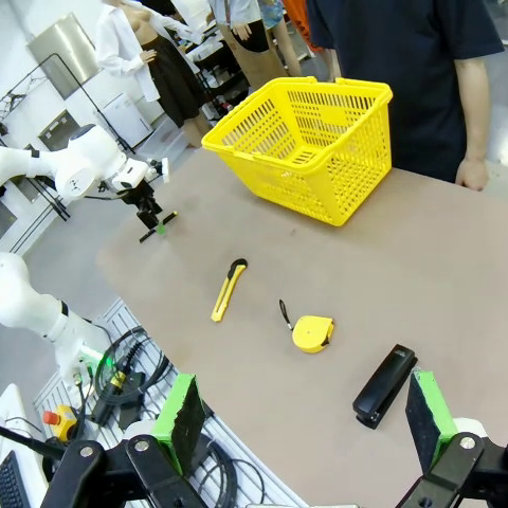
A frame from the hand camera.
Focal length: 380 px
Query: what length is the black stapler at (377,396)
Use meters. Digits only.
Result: 0.117
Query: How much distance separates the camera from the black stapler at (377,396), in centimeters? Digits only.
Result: 46.9
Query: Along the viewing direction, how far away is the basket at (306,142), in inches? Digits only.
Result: 36.9
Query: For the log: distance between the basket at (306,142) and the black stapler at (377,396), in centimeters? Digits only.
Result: 67.3
